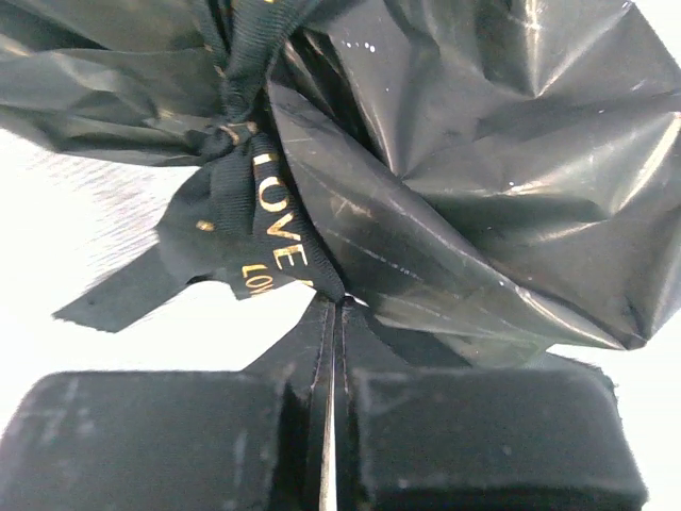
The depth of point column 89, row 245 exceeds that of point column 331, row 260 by 0.071 m.
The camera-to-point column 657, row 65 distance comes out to 0.109 m.
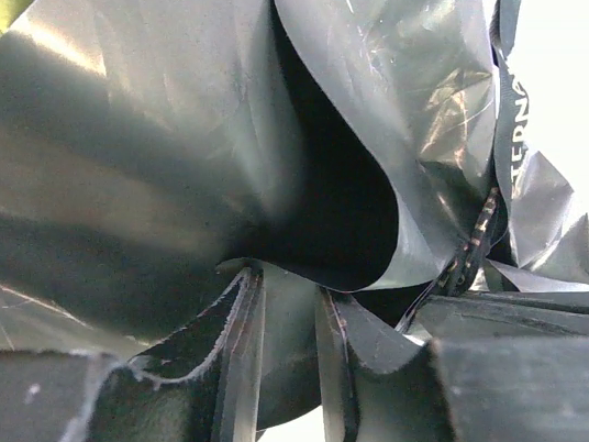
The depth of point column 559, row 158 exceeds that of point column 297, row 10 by 0.222 m.
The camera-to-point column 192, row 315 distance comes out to 0.140 m.
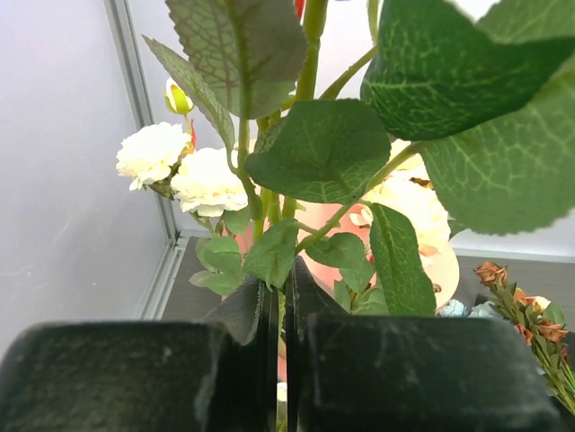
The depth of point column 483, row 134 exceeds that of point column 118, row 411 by 0.035 m.
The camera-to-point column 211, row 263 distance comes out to 0.337 m.
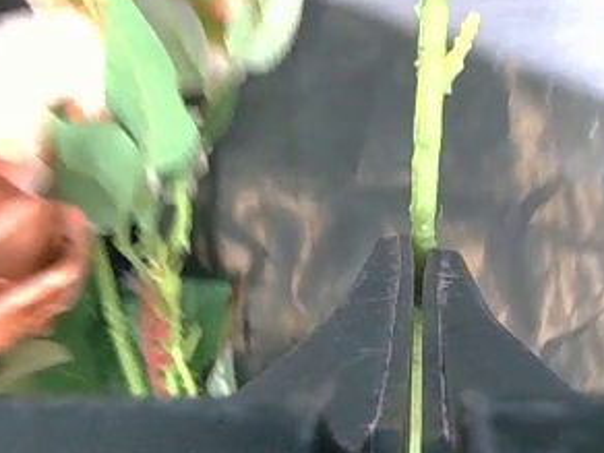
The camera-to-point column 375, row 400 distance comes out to 0.080 m.
